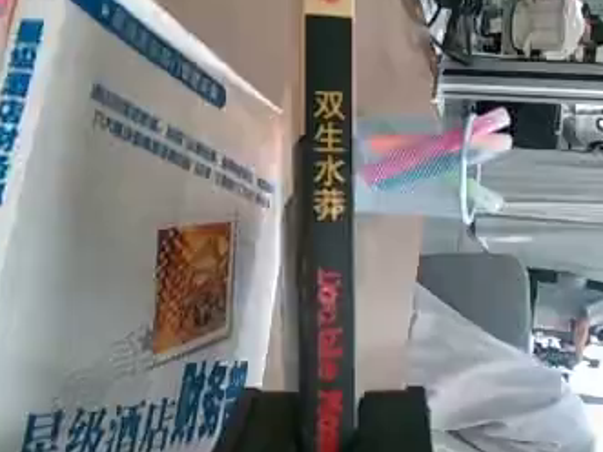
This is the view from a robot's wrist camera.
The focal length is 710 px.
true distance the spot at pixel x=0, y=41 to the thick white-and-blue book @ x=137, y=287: 8.3 cm
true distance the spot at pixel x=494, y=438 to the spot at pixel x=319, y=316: 105.3 cm
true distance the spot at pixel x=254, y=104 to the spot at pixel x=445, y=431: 91.7 cm
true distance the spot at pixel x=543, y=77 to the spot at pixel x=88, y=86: 76.0 cm
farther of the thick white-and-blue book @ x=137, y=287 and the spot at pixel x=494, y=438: the spot at pixel x=494, y=438
